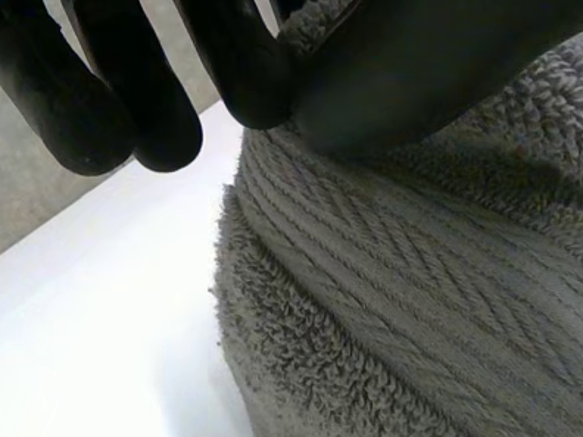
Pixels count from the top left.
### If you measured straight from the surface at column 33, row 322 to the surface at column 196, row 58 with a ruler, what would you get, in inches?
13.5 inches

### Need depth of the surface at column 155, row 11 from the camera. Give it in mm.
604 millimetres

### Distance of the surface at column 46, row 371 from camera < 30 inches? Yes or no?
Yes

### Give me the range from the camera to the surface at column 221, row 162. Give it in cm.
50.5 centimetres

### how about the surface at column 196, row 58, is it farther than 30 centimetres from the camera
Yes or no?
Yes

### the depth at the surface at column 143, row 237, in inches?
18.1 inches

